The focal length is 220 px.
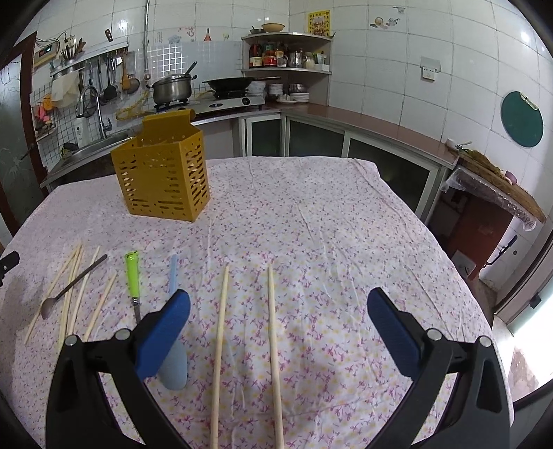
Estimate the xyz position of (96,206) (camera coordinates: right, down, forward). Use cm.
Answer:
(-40.5, -4.2, 35.4)

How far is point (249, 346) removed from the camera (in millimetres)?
179

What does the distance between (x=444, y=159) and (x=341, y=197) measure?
71.0 cm

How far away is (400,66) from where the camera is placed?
3.248ft

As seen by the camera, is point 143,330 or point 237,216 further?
point 237,216

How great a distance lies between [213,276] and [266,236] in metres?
0.096

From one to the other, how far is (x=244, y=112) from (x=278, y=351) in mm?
1277

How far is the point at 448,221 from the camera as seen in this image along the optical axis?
112.7 centimetres

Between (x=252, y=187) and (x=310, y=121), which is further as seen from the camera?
(x=310, y=121)

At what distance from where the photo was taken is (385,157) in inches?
36.33

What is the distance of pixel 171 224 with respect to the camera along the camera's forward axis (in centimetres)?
32.1

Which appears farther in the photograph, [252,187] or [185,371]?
[252,187]

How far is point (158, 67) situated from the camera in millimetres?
1057

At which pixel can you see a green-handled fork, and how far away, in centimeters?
[132,273], 22.8 centimeters

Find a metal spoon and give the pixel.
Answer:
[48, 306]

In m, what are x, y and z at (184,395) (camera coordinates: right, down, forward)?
(-0.082, 0.152, 0.132)

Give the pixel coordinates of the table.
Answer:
(312,224)

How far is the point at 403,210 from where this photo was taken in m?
0.359

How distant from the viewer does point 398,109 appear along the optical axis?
3.878 feet

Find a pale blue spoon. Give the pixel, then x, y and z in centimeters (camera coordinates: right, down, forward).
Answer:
(173, 367), at (-9.5, 13.1, 14.8)

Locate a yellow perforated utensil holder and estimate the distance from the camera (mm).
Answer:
[164,174], 282 mm

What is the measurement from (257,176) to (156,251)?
0.864 ft
